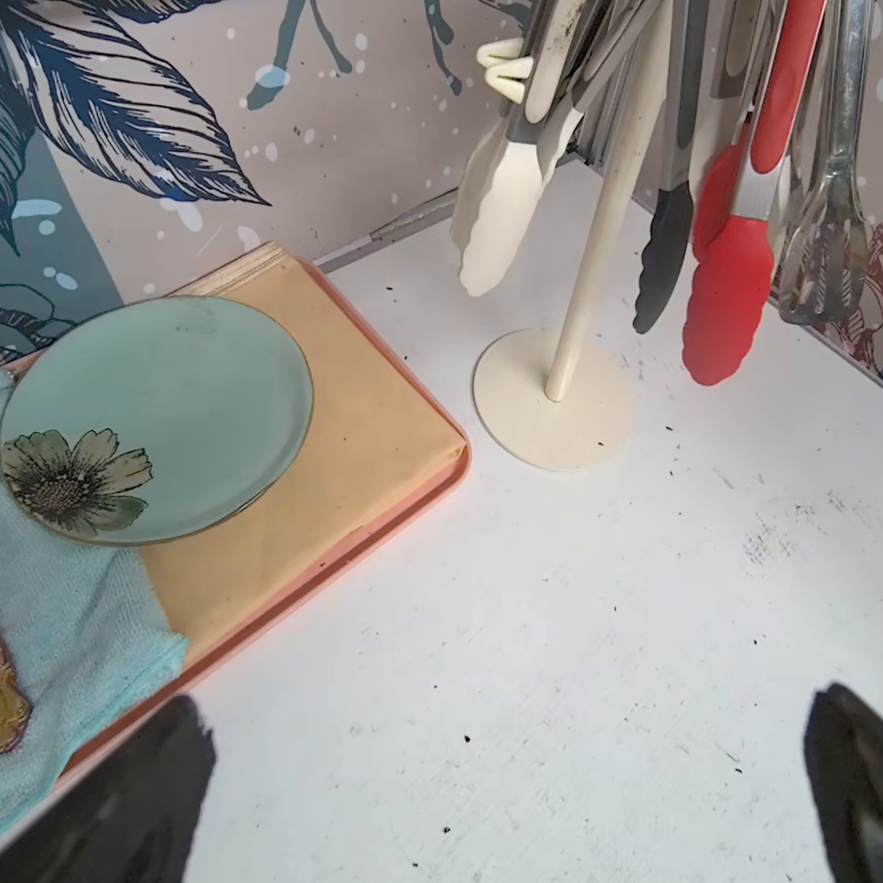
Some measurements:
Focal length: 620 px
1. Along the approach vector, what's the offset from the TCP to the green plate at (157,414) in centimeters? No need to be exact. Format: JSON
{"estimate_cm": 32}
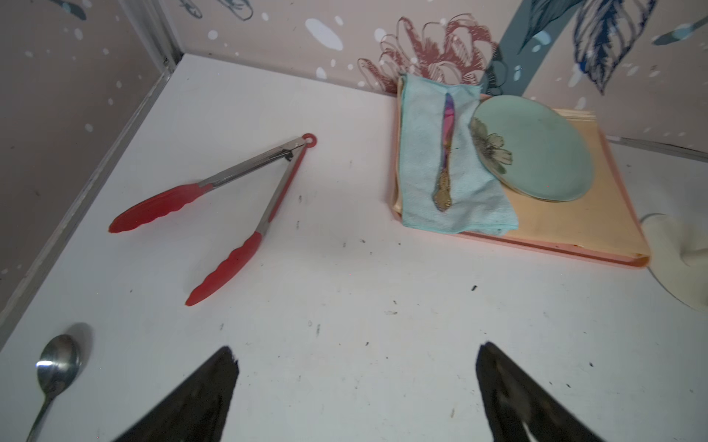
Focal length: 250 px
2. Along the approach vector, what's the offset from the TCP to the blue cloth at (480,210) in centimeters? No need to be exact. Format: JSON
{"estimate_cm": 22}
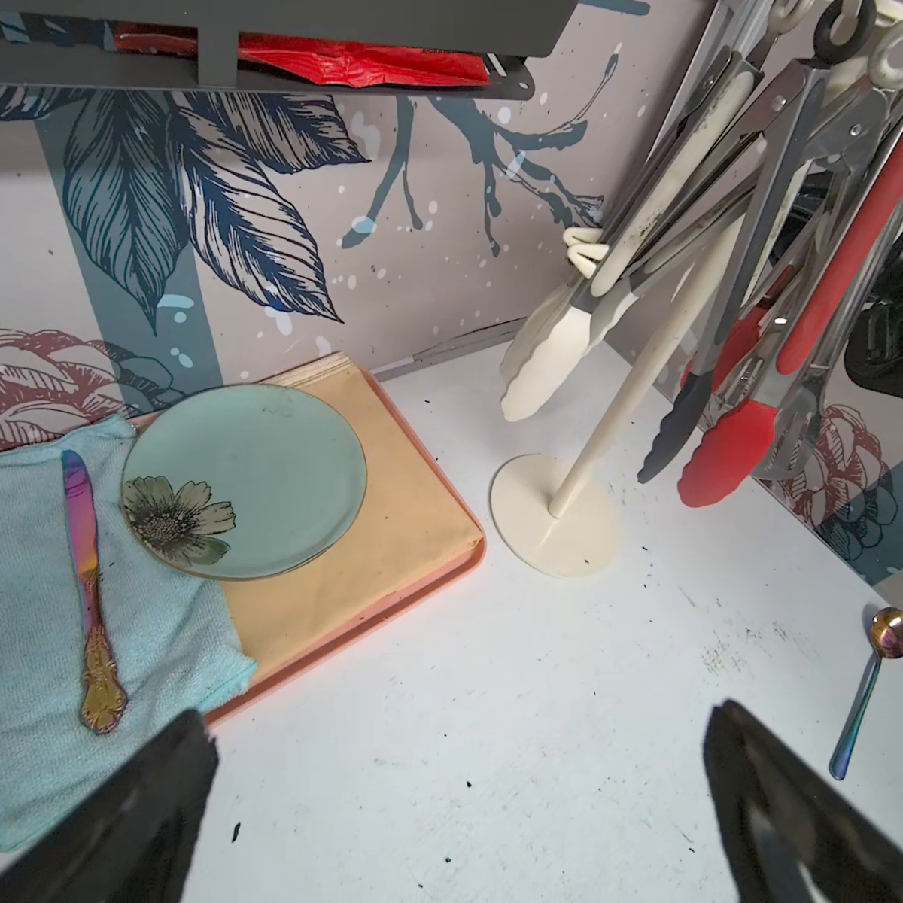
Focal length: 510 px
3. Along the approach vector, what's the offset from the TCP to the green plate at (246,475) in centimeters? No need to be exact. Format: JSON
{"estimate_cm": 33}
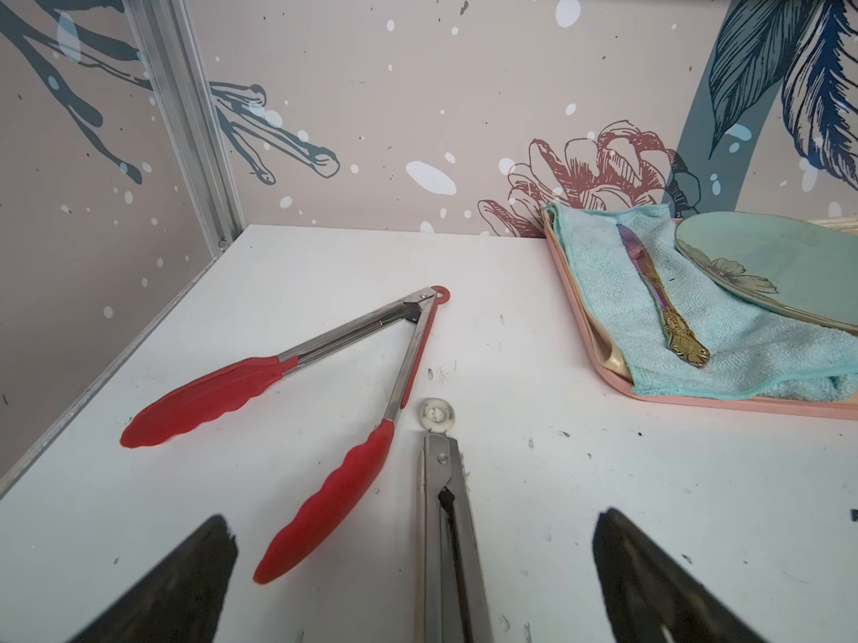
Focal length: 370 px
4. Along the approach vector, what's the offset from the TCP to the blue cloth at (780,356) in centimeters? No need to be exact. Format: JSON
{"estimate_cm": 14}
